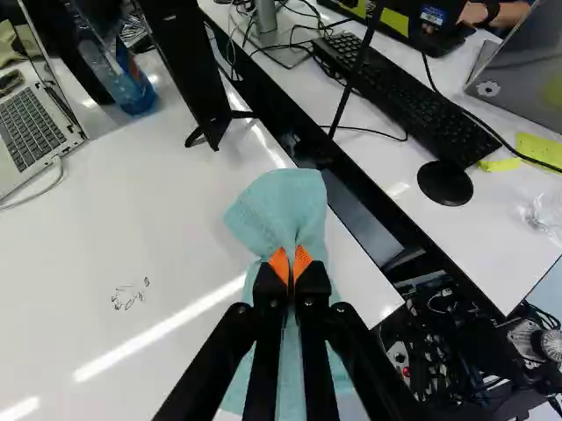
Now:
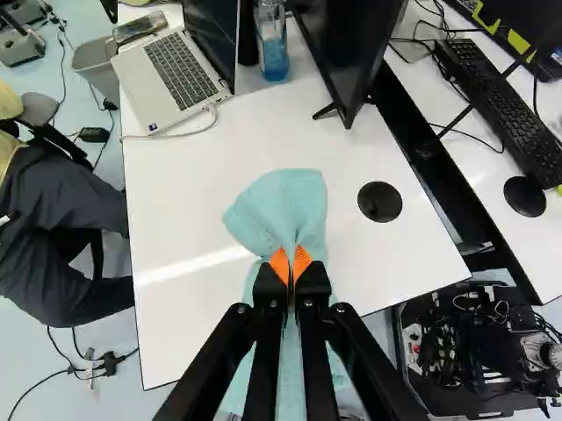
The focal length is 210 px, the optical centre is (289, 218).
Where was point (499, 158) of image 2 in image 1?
[404, 146]
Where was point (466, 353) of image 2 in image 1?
[459, 363]
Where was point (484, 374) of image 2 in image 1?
[484, 381]
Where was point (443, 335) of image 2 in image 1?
[429, 347]
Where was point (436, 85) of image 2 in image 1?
[323, 85]
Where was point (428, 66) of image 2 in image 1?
[310, 68]
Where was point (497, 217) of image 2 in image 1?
[418, 216]
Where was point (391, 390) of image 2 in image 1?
on the gripper
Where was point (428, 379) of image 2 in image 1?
[426, 404]
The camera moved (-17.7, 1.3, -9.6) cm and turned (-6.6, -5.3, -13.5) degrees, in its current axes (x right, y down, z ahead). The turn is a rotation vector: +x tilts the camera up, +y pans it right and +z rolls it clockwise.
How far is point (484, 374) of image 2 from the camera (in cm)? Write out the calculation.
Match in image 1: (484, 381)
Lens distortion: too large to triangulate
Depth ≈ 81.8 cm
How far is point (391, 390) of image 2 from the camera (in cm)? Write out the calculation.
Match in image 1: it moves with the camera, so can't triangulate
Depth ≈ 8.3 cm
